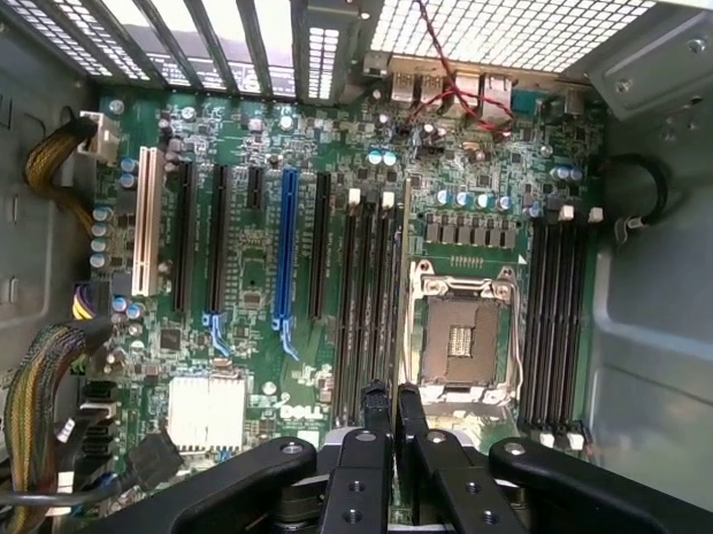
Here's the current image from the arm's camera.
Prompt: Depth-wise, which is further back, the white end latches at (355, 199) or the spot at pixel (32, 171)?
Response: the white end latches at (355, 199)

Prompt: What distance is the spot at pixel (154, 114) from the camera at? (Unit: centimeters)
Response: 27.1 centimeters

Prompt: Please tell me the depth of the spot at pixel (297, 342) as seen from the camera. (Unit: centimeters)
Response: 28.4 centimeters

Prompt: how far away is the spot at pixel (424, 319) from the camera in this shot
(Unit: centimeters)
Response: 29.1 centimeters

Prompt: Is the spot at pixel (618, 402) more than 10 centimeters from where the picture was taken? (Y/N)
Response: Y

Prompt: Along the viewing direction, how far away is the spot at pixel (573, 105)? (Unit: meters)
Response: 0.276 meters

